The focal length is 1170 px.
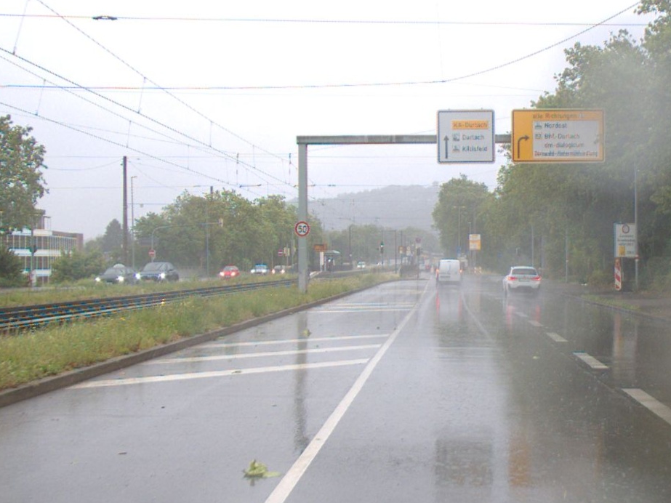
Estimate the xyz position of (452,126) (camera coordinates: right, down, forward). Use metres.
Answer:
(4.54, -4.67, 45.69)

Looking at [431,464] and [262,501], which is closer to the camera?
[262,501]

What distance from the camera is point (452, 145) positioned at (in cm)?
4569

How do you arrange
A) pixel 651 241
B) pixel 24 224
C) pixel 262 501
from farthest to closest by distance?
pixel 24 224
pixel 651 241
pixel 262 501

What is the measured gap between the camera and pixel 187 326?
867 inches

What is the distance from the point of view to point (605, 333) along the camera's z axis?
148 ft

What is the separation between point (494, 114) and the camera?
45.6 metres

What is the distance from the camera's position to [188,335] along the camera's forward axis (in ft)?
71.8

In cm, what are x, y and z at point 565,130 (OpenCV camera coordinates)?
(892, -453, 4521)

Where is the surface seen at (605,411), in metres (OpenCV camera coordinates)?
(10.52, 5.99, 45.04)

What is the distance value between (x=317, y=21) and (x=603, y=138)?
11826 millimetres

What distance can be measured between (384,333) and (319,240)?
14.2 ft

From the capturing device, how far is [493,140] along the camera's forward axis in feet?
149

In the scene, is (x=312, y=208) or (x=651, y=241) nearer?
(x=312, y=208)

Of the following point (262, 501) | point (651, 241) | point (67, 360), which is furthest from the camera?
point (651, 241)

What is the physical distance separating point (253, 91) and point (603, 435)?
735 inches

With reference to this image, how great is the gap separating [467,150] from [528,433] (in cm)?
1087

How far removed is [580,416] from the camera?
45222 mm

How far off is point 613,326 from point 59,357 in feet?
143

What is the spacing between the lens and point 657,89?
41499 millimetres

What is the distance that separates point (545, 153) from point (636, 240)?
492 inches

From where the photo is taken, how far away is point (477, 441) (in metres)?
45.6

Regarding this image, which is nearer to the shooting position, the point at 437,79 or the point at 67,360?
the point at 67,360
